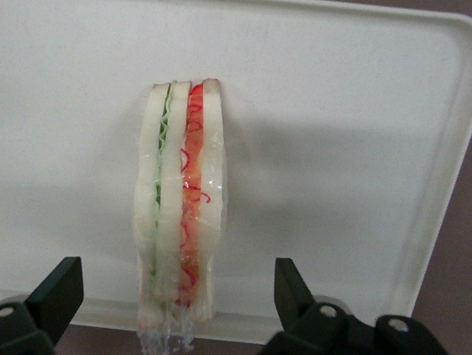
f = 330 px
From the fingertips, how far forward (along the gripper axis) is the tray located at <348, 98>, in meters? About 0.077 m
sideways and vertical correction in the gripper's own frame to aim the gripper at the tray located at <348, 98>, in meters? 0.112 m to the right, 0.082 m up
